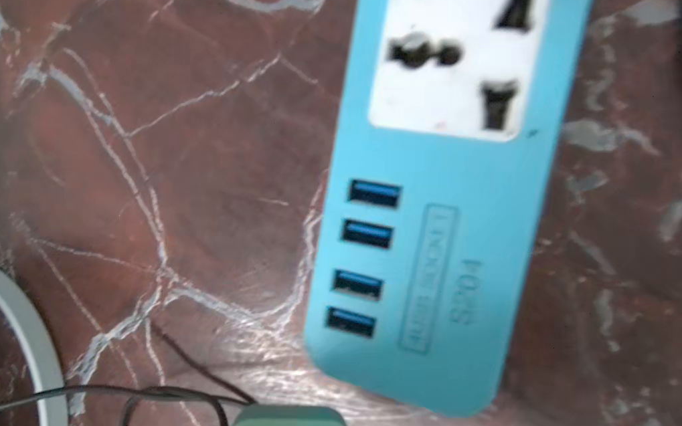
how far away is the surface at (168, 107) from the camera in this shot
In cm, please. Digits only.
16.7

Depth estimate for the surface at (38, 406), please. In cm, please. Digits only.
16.8

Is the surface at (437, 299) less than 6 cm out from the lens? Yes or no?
no

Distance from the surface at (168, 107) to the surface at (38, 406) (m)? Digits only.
0.128

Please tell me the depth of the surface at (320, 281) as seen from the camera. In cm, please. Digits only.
11.8

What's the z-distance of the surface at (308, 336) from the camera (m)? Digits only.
0.118

